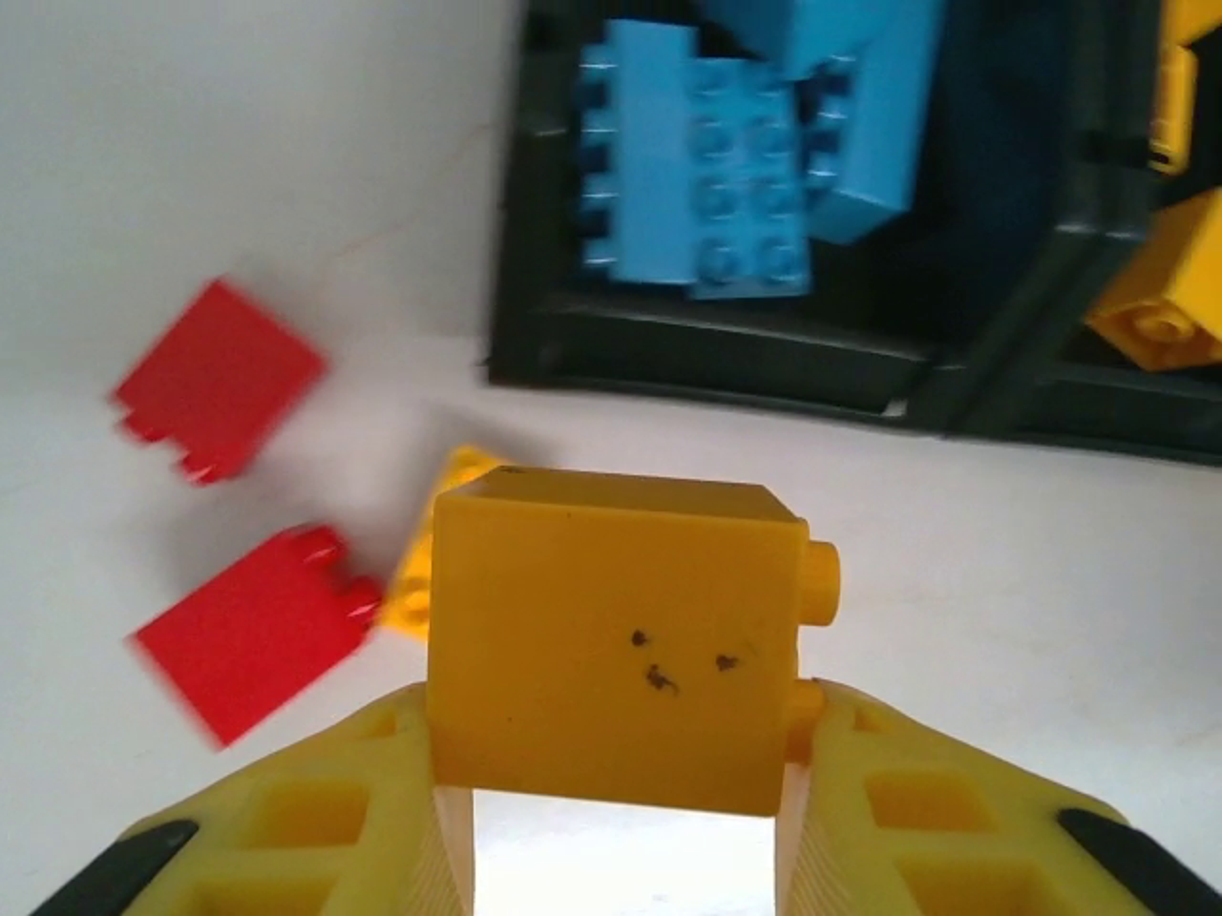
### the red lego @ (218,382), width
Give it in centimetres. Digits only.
3.2

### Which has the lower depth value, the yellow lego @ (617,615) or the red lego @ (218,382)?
yellow lego

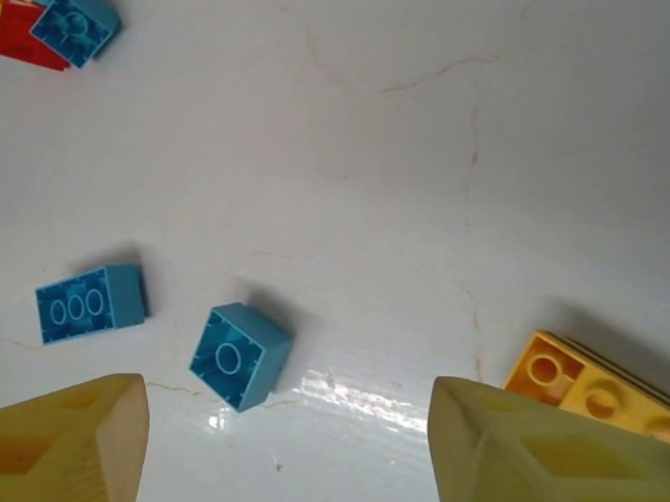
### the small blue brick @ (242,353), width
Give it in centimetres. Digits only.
3.6

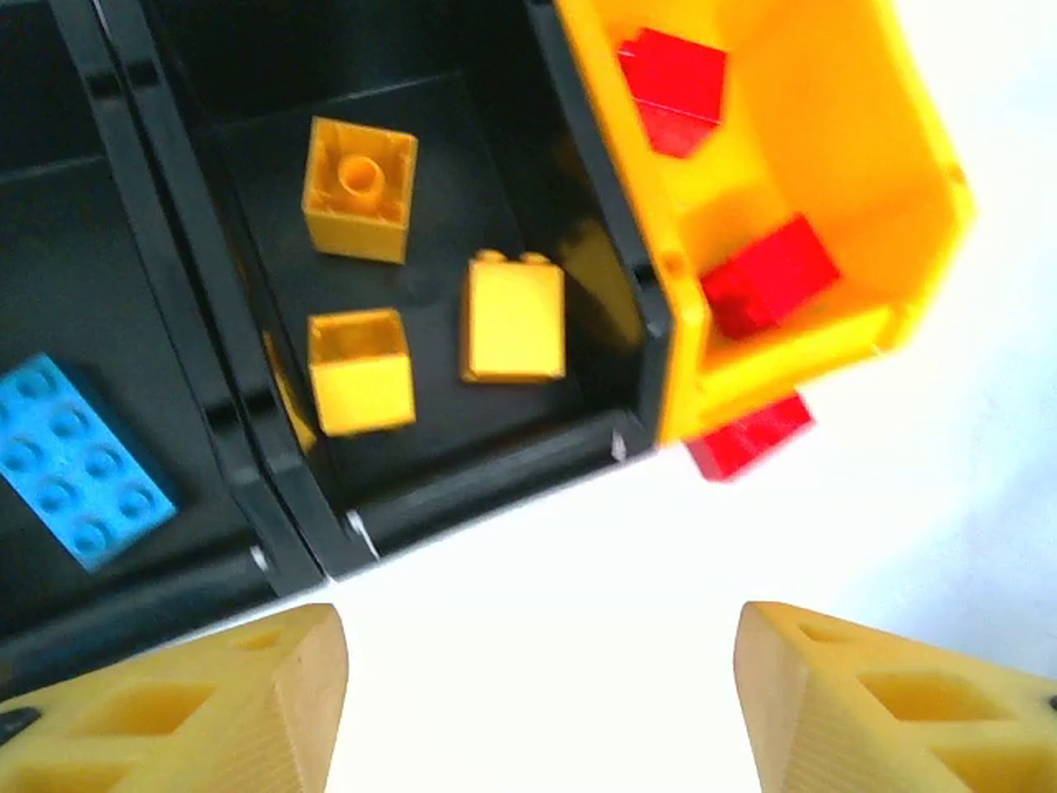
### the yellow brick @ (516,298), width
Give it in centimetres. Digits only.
3.5

